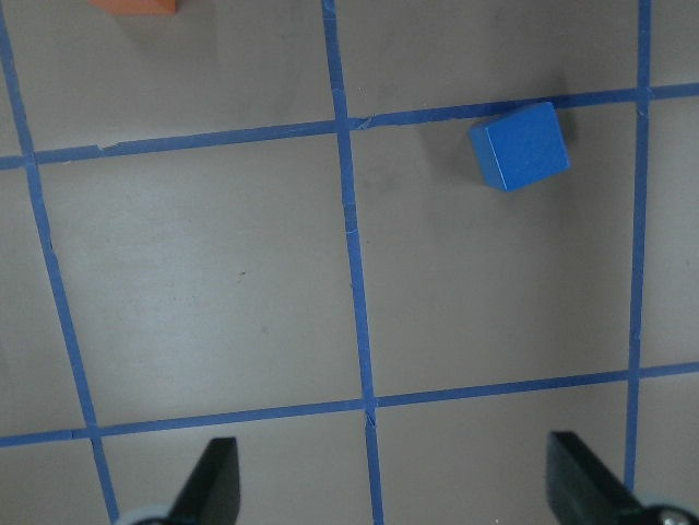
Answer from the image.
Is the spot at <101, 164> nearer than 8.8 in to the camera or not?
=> no
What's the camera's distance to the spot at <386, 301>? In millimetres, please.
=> Its depth is about 429 mm.
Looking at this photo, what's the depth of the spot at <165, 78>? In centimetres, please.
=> Roughly 38.2 cm.
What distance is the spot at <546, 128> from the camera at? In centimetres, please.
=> It's roughly 35.0 cm from the lens.
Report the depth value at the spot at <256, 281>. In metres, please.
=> Its depth is about 0.422 m.
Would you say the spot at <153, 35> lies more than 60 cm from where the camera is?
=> no
